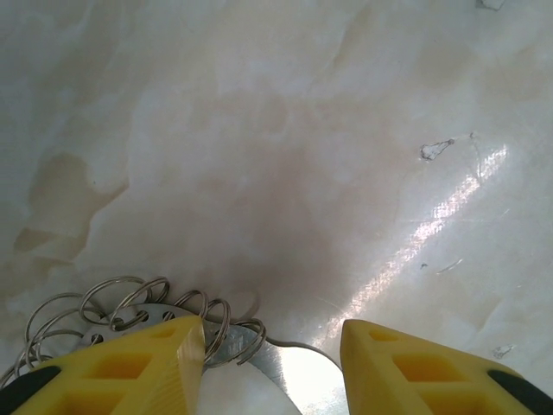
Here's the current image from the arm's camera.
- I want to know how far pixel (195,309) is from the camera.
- 0.122 m
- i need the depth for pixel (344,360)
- 0.092 m
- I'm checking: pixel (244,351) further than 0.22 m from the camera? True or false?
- False
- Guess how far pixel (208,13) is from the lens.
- 0.108 m
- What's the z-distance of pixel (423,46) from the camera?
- 0.111 m
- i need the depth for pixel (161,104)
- 0.112 m
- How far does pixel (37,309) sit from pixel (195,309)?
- 0.057 m
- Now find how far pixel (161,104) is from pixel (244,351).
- 0.091 m
